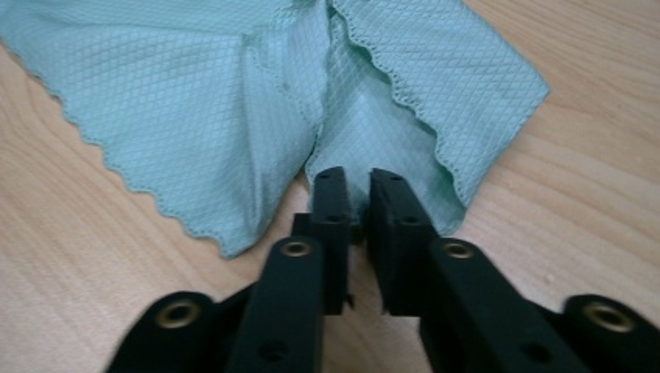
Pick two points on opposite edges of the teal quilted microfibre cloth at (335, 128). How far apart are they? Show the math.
Real span ≈ 15.2 cm
Endpoints: (80, 128), (519, 128)
Span in the image = 519 − 80 = 439 px
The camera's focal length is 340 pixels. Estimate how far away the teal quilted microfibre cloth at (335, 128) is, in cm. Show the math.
Depth = focal length × real span / span in the image = 340 × 15.2 / 439 = 11.8 cm
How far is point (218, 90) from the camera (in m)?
0.119
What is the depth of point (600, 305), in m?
0.057
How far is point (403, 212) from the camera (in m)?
0.077
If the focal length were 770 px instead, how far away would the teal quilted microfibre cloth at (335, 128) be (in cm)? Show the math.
Depth = focal length × real span / span in the image = 770 × 15.2 / 439 = 26.7 cm
